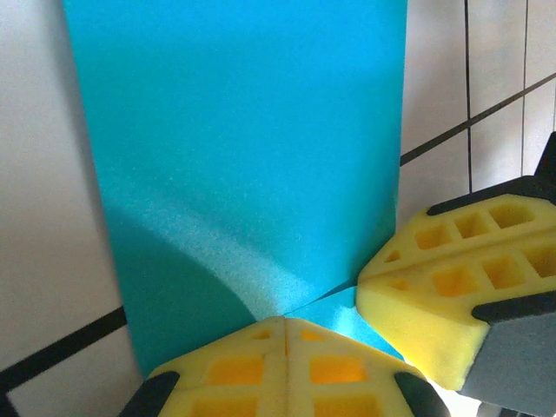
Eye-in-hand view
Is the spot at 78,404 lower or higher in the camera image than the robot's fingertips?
lower

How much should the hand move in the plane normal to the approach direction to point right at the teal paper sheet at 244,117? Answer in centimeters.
left: 0.9cm; up: 5.6cm

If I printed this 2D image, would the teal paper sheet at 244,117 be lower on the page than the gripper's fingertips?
no

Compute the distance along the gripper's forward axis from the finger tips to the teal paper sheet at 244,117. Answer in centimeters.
1.2cm

